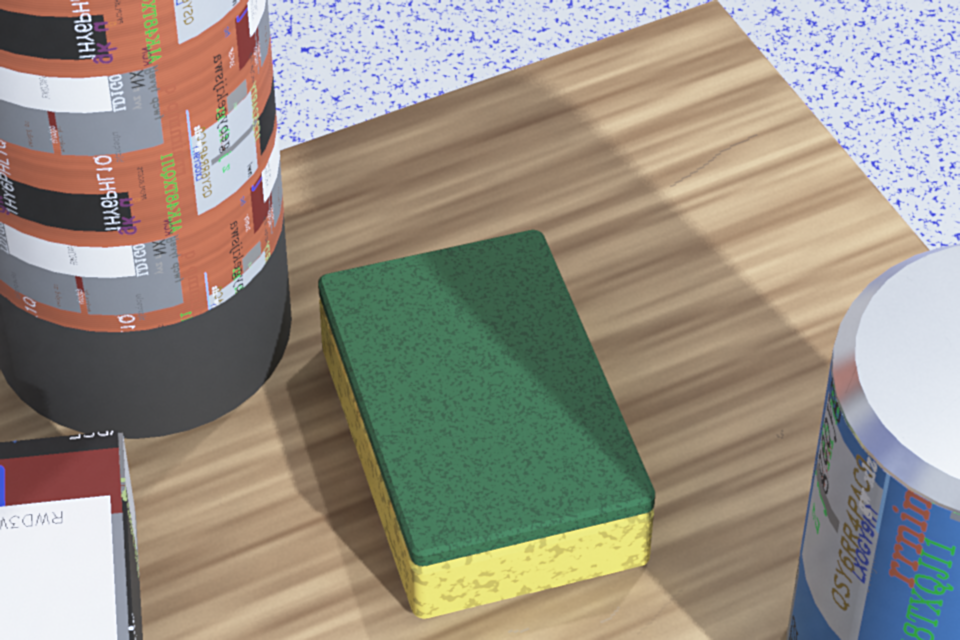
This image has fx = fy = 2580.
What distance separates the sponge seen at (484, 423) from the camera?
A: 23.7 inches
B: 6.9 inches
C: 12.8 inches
A: 23.7 inches

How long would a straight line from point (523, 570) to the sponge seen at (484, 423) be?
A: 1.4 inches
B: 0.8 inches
A: 1.4 inches

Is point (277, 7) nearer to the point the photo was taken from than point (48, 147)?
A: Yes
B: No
B: No

